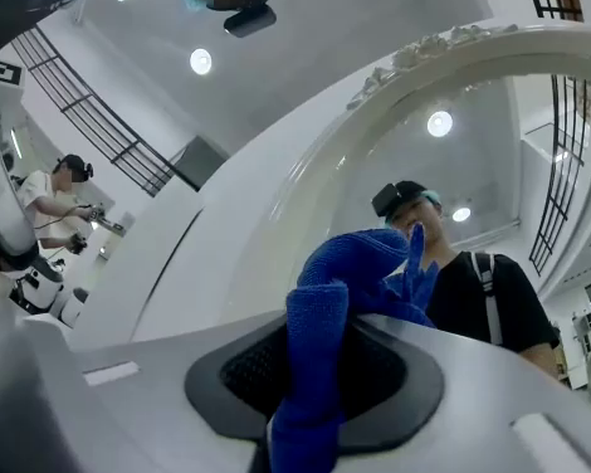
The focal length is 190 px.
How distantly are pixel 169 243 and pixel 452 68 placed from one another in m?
1.21

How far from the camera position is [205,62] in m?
2.75

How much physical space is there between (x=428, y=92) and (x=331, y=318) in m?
0.34

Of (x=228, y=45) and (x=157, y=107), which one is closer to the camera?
(x=228, y=45)

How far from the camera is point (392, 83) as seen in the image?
20.7 cm

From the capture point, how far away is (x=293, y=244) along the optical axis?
0.624 feet

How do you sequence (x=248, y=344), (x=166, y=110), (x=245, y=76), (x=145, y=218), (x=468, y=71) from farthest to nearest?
(x=166, y=110) → (x=245, y=76) → (x=145, y=218) → (x=468, y=71) → (x=248, y=344)

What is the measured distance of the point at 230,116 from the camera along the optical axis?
371.5 cm

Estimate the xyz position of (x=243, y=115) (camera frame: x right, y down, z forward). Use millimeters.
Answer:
(-1211, -2635, 3674)

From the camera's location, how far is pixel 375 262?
9.3 cm

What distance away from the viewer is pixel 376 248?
0.305ft

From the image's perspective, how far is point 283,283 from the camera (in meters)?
0.17

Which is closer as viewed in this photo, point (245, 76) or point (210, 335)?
point (210, 335)

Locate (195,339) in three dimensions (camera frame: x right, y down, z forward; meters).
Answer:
(-0.042, 0.043, 0.073)

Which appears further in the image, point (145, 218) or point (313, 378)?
point (145, 218)

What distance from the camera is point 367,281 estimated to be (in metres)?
0.10

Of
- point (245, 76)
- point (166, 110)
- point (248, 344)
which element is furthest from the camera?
point (166, 110)

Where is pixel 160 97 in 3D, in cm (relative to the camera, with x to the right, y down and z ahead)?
(-330.8, -314.2, 336.0)

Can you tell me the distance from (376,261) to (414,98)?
0.943ft

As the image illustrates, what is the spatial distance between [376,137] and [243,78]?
13.788 feet

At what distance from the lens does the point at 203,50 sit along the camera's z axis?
255.9 cm

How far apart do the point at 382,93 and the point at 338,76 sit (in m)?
3.77
